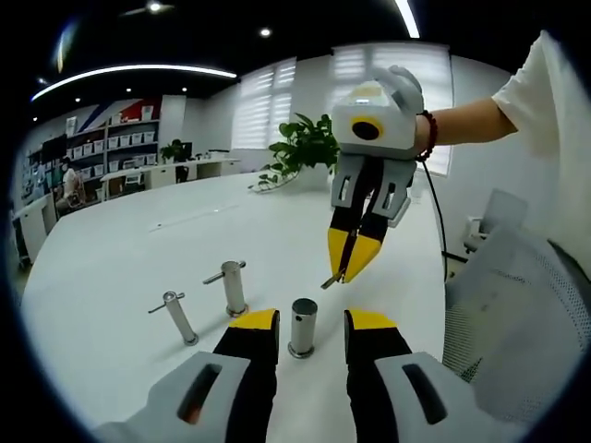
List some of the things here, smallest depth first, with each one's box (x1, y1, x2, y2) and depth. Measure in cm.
- metal cylinder: [163, 292, 199, 346]; 12.2 cm
- metal cylinder: [288, 298, 318, 358]; 13.5 cm
- metal cylinder: [222, 261, 247, 317]; 18.9 cm
- green potted plant: [258, 114, 339, 191]; 77.5 cm
- white storage box: [146, 154, 157, 165]; 341.5 cm

